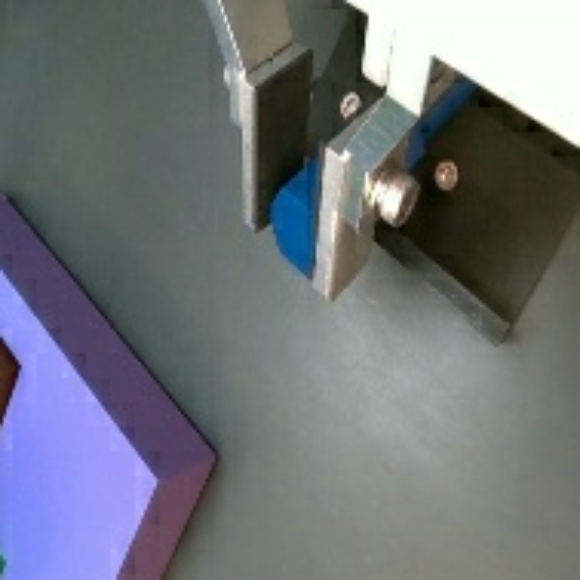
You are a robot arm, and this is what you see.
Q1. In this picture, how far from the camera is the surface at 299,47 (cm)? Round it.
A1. 14

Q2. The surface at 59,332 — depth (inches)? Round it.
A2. 10

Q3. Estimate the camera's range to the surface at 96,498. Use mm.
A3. 226

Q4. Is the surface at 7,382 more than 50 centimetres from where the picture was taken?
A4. No.

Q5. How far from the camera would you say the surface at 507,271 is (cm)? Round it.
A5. 20

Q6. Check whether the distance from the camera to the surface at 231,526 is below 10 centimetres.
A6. No.

